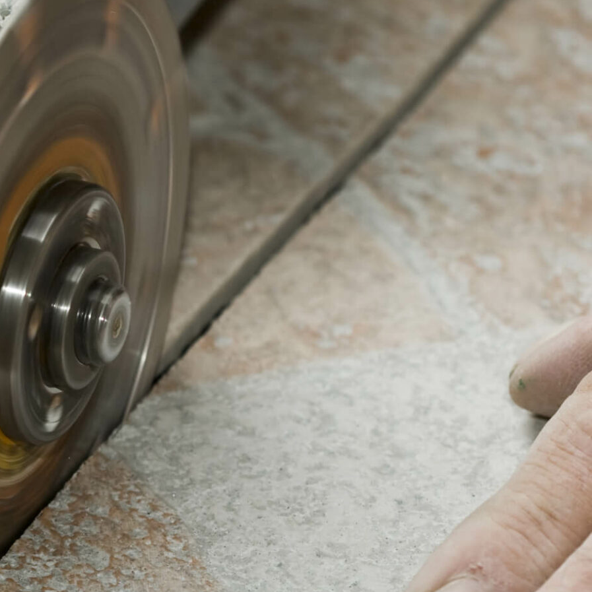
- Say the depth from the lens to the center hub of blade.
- Approximately 13.7 inches.
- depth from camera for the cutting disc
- Approximately 13.5 inches.
